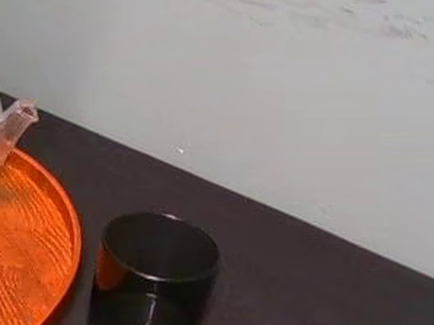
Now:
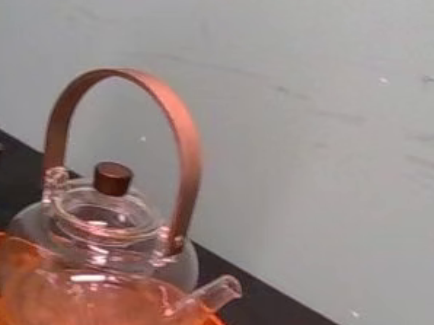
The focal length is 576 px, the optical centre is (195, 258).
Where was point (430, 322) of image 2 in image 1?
[247, 147]
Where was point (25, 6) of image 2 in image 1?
out of view
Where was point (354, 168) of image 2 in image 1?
out of view
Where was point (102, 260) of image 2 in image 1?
out of view
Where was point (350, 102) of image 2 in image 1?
out of view
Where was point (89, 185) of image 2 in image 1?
out of view
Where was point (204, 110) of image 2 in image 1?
out of view
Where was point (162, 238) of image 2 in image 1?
out of view
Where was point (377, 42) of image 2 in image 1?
out of view
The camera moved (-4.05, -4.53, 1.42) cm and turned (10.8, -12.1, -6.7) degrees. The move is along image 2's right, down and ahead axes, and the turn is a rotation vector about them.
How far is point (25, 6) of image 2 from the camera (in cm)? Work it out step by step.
In image 1: out of view, so can't triangulate
Depth by eye ≈ 74.2 cm
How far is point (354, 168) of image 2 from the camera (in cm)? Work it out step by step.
In image 1: out of view, so can't triangulate
Depth by eye ≈ 50.0 cm
